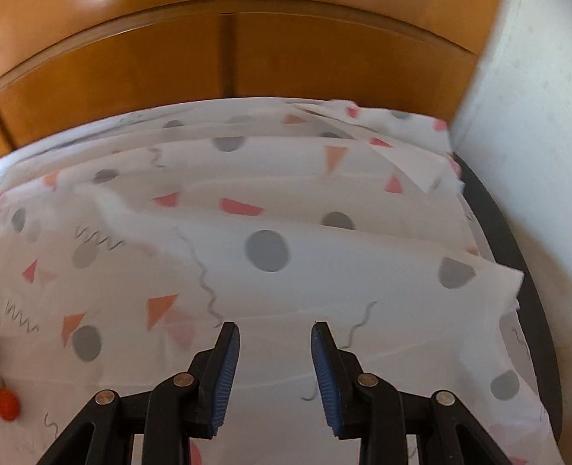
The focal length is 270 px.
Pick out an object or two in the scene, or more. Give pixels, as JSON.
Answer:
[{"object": "white wall", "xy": [539, 151]}]

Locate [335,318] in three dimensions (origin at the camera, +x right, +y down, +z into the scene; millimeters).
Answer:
(36, 61, 182)

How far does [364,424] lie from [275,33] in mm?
360

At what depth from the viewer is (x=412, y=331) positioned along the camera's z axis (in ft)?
0.58

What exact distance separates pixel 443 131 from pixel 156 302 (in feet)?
1.10

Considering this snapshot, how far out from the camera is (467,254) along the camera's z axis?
166 mm

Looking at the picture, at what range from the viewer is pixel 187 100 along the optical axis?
31.0 centimetres

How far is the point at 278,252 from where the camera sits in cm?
18.1

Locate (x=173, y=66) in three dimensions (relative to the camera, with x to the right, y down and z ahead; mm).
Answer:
(-136, -213, 267)

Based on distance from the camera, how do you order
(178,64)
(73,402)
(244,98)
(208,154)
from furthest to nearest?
1. (244,98)
2. (178,64)
3. (208,154)
4. (73,402)

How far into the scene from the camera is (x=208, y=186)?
0.24 metres

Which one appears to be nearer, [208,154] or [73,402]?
[73,402]

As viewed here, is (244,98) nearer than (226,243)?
No

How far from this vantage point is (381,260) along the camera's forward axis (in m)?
0.17

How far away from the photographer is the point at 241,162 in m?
0.24

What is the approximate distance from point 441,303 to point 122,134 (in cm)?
38.8

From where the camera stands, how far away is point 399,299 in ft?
0.57

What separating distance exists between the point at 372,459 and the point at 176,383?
61mm
